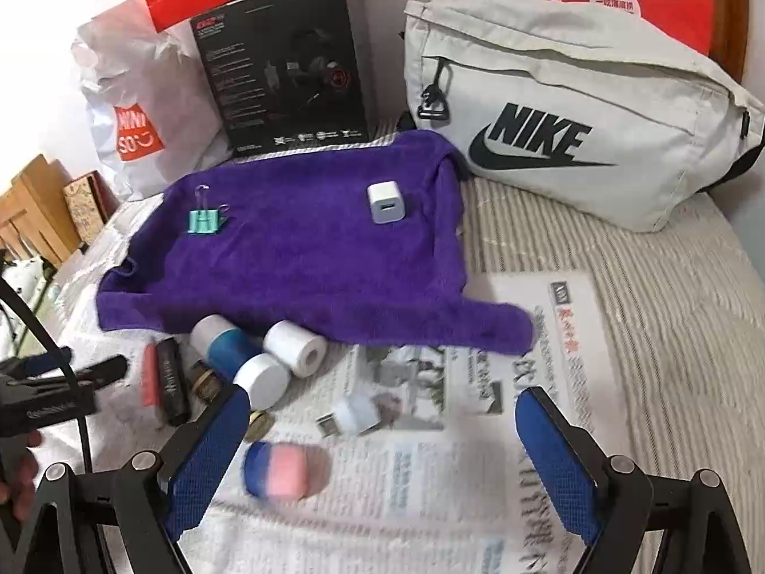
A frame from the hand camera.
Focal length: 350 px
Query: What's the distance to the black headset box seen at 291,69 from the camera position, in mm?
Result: 367 millimetres
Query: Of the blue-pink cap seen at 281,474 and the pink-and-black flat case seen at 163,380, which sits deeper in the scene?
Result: the pink-and-black flat case
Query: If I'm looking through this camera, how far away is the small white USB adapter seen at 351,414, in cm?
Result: 19.0 centimetres
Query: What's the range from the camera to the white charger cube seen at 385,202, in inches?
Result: 12.0 inches
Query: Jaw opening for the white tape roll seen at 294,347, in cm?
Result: 2.7 centimetres
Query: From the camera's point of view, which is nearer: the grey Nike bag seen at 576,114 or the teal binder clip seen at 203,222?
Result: the grey Nike bag
